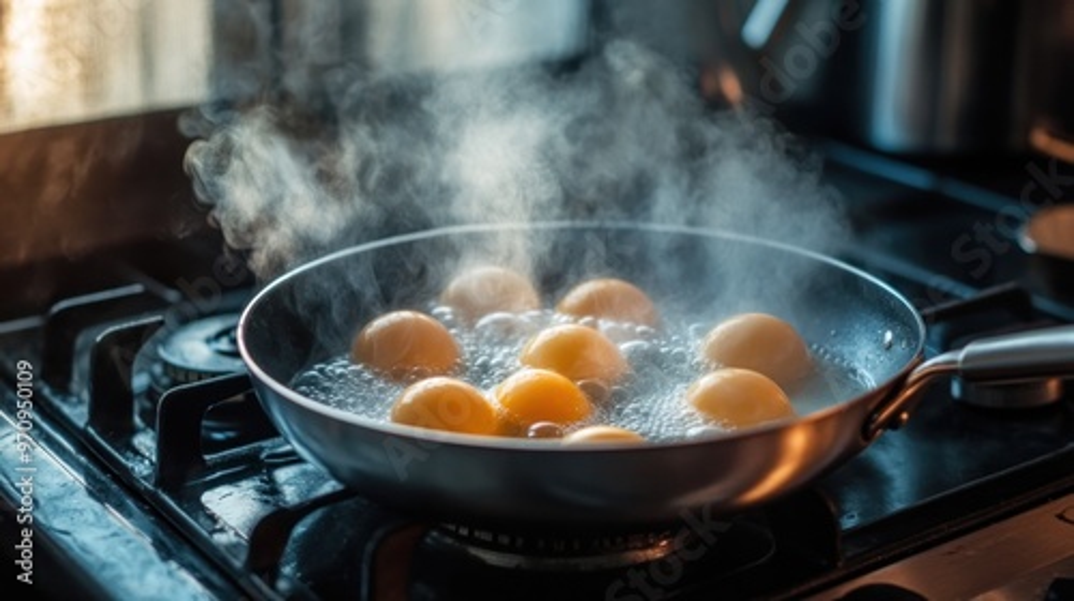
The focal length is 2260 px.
From one end to the other, the stove burner near (557, 548) is roughly 10.2 cm.
Measured end to end, the pan rim is approximately 25.8 cm.
Measured from the camera, the stove burner near (557, 548) is 95.1 cm away.
The estimated depth of the pan rim from the camera is 86.4 cm.
